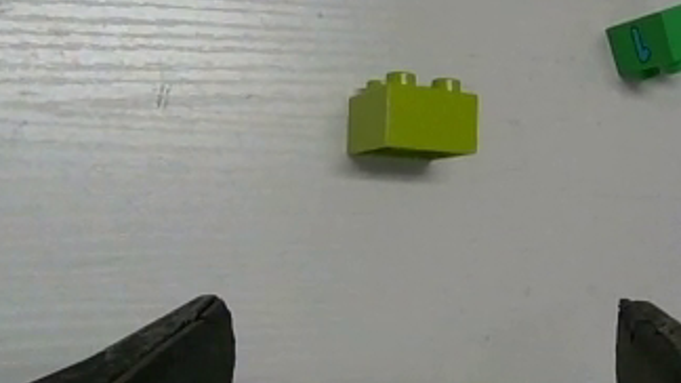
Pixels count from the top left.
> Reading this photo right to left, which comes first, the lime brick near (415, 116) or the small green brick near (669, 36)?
The small green brick
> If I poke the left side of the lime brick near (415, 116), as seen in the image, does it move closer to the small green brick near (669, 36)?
Yes
